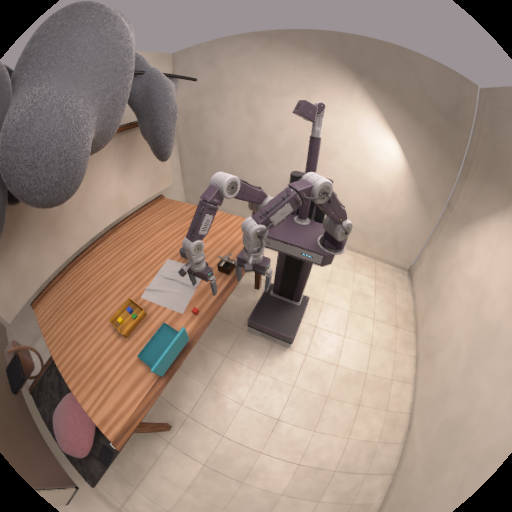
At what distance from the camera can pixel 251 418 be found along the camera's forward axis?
1.072m

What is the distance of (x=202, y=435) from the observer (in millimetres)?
940

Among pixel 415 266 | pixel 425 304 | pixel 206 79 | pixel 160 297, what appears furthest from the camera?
pixel 415 266

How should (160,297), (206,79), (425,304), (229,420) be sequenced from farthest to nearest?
(206,79) → (425,304) → (229,420) → (160,297)

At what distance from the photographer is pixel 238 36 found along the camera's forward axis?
1188 mm

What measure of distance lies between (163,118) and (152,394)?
1.732m

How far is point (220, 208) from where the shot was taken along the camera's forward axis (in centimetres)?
304.6

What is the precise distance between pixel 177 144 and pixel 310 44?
2370mm

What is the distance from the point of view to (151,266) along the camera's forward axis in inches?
44.67

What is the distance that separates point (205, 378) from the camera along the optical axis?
1.288 metres

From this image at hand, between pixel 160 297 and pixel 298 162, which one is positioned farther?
pixel 298 162

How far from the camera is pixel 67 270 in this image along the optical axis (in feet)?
3.362

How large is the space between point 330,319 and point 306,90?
7.724 ft

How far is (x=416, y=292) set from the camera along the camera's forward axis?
5.955 ft

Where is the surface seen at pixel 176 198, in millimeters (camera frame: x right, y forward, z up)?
(-1362, 3043, 985)

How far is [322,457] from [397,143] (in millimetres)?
2847

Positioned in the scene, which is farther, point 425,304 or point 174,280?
point 425,304

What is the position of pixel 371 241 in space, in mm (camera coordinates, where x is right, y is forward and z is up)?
(1507, 2226, 189)

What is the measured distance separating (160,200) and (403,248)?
297.6 cm

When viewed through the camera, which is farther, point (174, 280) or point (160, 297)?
point (174, 280)

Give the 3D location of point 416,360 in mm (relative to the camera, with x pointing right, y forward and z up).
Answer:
(1617, 1279, -1053)

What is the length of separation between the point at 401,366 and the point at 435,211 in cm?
174.6

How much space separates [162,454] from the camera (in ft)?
2.495
